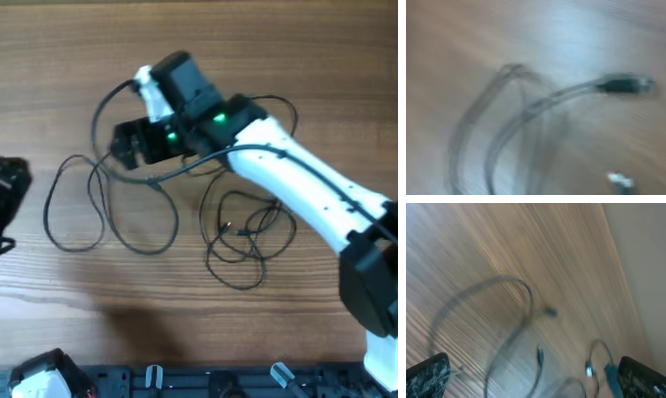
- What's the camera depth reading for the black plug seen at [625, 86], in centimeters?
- 22.8 cm
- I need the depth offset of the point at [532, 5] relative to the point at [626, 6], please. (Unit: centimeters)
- 5.5 cm
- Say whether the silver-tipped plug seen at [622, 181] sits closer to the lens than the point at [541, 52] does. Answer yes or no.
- Yes
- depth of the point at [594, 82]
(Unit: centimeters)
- 24.3 cm
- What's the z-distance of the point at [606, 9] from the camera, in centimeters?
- 24.7 cm
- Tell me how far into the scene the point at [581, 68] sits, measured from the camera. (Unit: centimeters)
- 25.2 cm
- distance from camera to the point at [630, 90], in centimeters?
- 22.5 cm
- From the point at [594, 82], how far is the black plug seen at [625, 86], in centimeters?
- 2.9 cm
